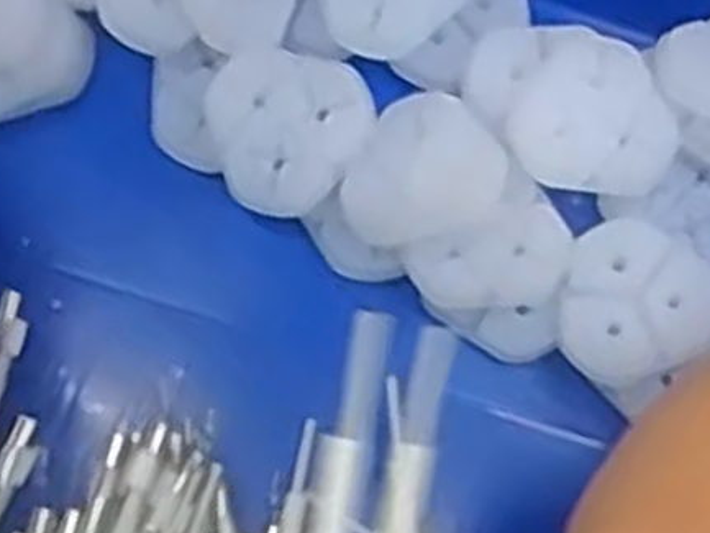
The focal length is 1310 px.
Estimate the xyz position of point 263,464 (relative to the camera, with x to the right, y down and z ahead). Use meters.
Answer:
(-0.021, 0.045, 0.298)

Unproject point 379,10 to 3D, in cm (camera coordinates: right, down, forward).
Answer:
(0.6, -6.0, 31.1)

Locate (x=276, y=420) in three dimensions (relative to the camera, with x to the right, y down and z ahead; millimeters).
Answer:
(-18, 35, 302)

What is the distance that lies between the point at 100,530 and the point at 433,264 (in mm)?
93

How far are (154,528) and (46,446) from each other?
35 mm

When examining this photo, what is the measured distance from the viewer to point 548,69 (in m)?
0.299

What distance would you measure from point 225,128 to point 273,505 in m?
0.086

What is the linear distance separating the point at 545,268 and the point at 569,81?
0.141 feet

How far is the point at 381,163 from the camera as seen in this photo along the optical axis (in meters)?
0.297

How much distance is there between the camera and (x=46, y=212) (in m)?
0.311

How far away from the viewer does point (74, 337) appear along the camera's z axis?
1.001 feet

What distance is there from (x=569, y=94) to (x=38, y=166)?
12.5cm

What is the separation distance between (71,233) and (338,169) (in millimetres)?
65

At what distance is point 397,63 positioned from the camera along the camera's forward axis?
0.314 m

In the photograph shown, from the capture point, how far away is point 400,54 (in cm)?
31.1

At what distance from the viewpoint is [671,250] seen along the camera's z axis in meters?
0.294

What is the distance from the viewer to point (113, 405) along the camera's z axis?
0.300 metres

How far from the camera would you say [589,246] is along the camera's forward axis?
0.298 metres
